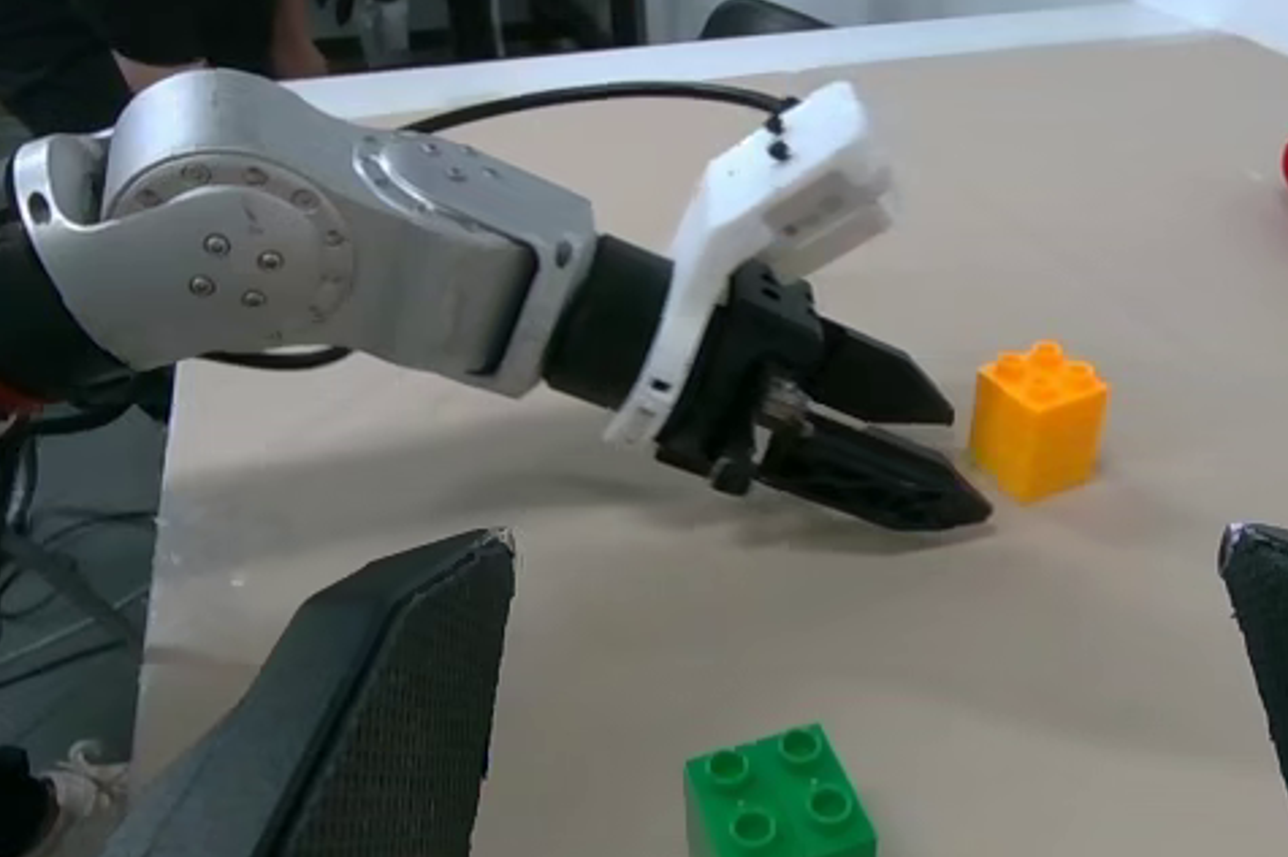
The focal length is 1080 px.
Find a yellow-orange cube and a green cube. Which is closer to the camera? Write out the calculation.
Yellow-orange cube: pixel (1037, 400), depth ~ 32.7 cm
Green cube: pixel (776, 828), depth ~ 19.8 cm
Compare the depths: 19.8 < 32.7
Closer to the camera: green cube
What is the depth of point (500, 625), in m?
0.100
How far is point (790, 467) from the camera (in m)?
0.311
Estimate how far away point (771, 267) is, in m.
0.299
